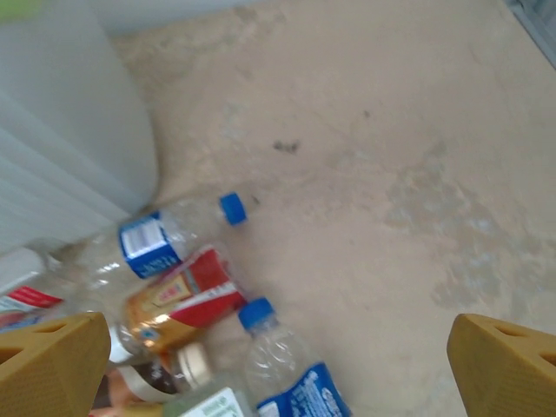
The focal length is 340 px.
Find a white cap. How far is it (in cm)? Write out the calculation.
Pixel: (192, 356)
Edges: (186, 345), (205, 383)
Span in pixels = √((205 - 186)² + (383 - 345)²) = 42 px
Real span ≈ 3.4 cm
Depth = focal length · real span / span in pixels = 340 · 3.4 / 42 = 27.5 cm
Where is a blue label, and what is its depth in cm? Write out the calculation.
Pixel: (149, 255)
Edges: (135, 221), (158, 273)
Span in pixels = √((158 - 135)² + (273 - 221)²) = 57 px
Real span ≈ 5.2 cm
Depth = focal length · real span / span in pixels = 340 · 5.2 / 57 = 31.0 cm
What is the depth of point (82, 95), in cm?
25.4
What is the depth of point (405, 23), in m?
0.446
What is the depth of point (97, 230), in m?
0.345
